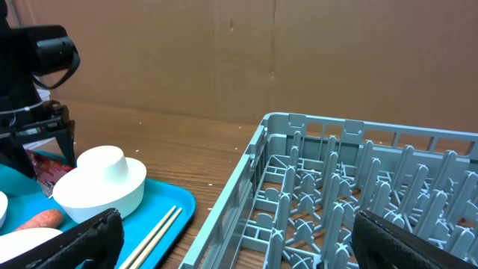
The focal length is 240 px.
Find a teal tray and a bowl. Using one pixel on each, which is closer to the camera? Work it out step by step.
Teal tray: pixel (165, 195), depth: about 38.7 cm
Bowl: pixel (101, 186), depth: about 31.9 cm
Compare the depths: 31.9 < 38.7
Closer to the camera: bowl
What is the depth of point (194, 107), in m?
0.686
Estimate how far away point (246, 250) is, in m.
0.297
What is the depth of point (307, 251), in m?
0.292
